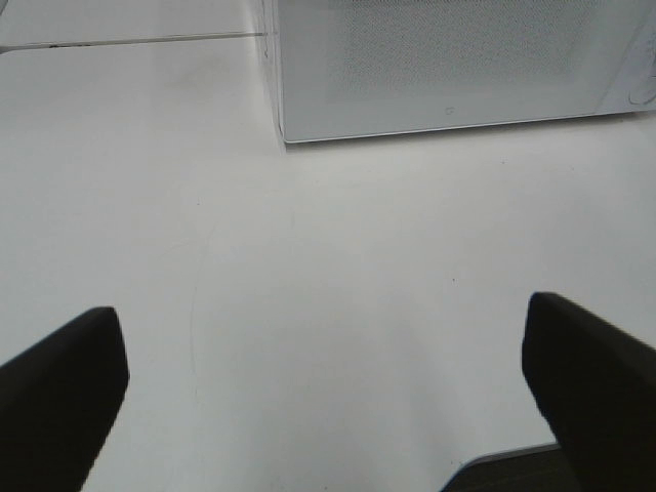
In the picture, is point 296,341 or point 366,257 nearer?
point 296,341

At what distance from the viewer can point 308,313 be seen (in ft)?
1.36

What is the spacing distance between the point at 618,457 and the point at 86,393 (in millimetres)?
101

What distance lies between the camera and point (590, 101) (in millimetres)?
552

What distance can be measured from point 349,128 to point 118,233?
24.6 cm

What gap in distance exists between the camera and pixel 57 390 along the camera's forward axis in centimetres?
9.4

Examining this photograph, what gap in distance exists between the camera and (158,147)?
0.54 meters

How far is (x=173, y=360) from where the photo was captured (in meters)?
0.39

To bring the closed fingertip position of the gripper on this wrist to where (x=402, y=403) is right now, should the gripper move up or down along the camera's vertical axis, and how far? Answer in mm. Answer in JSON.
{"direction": "down", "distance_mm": 99}

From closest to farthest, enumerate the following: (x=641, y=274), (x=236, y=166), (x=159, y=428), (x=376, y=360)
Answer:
(x=159, y=428), (x=376, y=360), (x=641, y=274), (x=236, y=166)

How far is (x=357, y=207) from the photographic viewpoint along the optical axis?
0.49m

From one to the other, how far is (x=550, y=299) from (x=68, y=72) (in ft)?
2.17

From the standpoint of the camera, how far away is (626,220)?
0.49 m

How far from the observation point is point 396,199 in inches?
19.72

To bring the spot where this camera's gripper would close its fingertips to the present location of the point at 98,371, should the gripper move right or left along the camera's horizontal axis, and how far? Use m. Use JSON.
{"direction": "left", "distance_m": 0.048}

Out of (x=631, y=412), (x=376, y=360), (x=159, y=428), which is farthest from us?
(x=376, y=360)

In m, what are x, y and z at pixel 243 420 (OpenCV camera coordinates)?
(-0.058, 0.139, 0.358)

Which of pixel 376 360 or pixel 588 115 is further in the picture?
pixel 588 115

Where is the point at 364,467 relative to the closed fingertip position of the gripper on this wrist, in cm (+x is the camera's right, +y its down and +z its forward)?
(2.6, 13.1, 22.0)

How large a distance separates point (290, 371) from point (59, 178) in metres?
0.31

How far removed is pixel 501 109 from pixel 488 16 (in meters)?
0.12

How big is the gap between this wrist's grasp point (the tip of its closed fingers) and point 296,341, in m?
0.29

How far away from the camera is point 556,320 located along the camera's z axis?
10.7cm

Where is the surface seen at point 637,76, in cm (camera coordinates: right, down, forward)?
(32.5, -15.4, 53.4)

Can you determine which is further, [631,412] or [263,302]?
[263,302]

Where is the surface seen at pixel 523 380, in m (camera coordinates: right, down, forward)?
(0.148, 0.118, 0.384)

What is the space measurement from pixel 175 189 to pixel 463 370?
315mm
